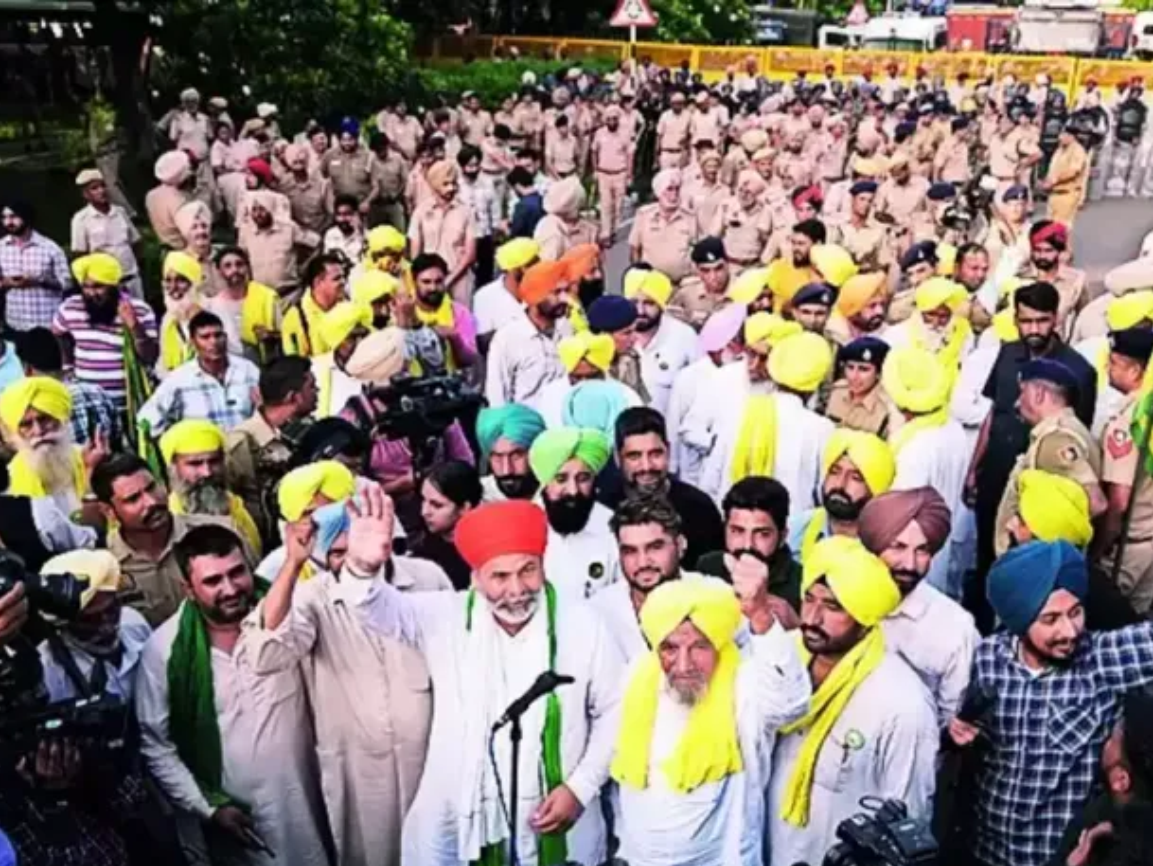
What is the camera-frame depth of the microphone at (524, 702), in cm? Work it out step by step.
Edges: (491, 731), (568, 674)
Real size parallel to the image plane ≈ 19.4 cm
Size in the image = √((568 - 491)² + (731 - 674)²) = 96 px
Focal length ≈ 1240 px
Distance = focal length × real size / size in the image = 1240 × 19.4 / 96 = 250.6 cm
